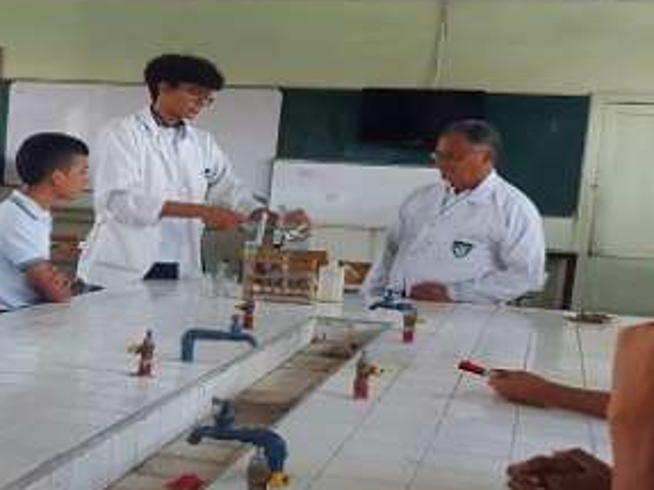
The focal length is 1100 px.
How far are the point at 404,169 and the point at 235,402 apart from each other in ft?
19.9

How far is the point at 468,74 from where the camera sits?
28.0 ft

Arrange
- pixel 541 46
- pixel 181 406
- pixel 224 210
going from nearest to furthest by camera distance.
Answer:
1. pixel 181 406
2. pixel 224 210
3. pixel 541 46

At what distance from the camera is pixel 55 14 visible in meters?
9.10

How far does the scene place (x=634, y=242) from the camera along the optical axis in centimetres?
847

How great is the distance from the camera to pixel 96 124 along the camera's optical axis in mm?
9020

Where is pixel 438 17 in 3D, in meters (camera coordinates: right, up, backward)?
(0.83, 1.73, -8.52)

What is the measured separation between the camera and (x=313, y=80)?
28.7ft

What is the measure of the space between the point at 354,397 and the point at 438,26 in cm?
650

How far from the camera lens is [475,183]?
14.6 feet

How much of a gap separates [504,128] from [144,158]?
16.0 feet

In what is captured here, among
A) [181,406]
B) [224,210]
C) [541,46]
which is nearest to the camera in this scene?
[181,406]

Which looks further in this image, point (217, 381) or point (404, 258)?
point (404, 258)

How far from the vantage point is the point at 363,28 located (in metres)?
8.63

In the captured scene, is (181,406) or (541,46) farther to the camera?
(541,46)

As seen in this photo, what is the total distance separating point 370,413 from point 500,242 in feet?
7.61

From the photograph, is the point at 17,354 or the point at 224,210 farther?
the point at 224,210

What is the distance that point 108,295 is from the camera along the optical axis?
3750 mm

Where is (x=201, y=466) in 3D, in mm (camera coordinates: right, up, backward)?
(-242, -424, -2117)

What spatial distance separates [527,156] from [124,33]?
337cm

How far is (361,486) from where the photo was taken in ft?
5.65

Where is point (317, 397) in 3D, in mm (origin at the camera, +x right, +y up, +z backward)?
(-23, -322, -2363)

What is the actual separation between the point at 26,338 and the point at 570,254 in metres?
6.27
